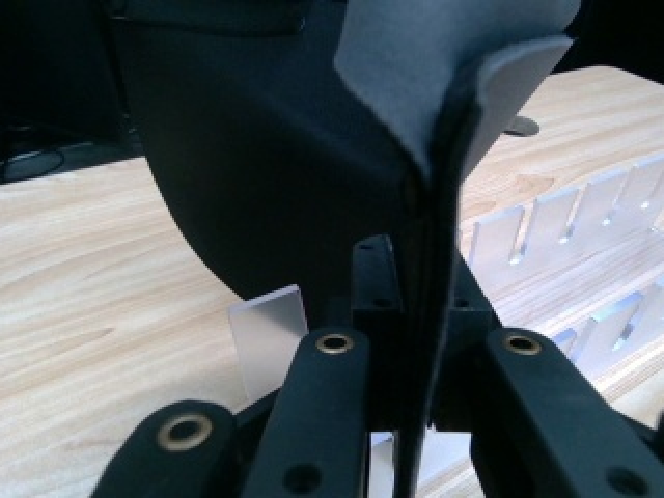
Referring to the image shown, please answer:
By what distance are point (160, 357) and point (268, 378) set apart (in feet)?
0.214

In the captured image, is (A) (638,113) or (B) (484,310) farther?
(A) (638,113)

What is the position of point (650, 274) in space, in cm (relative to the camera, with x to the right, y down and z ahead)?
(19.9, 1.6, 26.6)

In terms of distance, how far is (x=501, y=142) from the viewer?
40.1 centimetres

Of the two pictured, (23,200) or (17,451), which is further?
(23,200)

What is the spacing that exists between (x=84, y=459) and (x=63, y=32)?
4.075 feet

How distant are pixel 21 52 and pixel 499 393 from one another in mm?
1516

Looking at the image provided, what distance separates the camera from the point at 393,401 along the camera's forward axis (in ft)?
0.259

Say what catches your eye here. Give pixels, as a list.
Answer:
- clear slotted rack [602,270]

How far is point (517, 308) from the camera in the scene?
245mm

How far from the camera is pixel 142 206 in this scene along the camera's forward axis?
1.041 ft

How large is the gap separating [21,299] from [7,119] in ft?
4.975

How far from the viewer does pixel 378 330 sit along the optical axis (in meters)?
0.081

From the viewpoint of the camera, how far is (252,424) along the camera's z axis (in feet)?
0.217

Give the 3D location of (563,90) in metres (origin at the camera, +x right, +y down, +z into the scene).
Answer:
(0.264, -0.181, 0.494)

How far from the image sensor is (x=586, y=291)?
0.837 feet

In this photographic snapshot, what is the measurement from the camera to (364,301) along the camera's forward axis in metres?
0.084

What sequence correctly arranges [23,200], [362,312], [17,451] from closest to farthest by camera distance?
[362,312] → [17,451] → [23,200]
